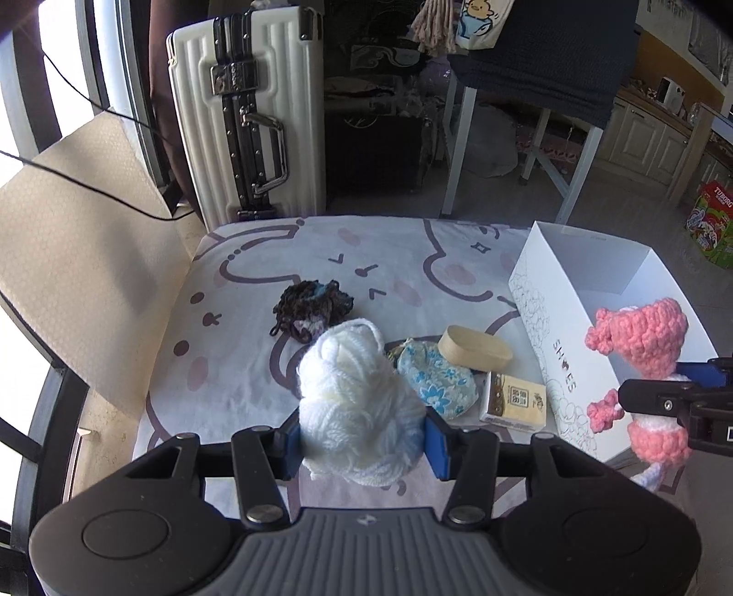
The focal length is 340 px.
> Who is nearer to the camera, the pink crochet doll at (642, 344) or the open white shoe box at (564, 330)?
the pink crochet doll
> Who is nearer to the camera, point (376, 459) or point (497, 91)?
point (376, 459)
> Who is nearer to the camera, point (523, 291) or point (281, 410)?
point (281, 410)
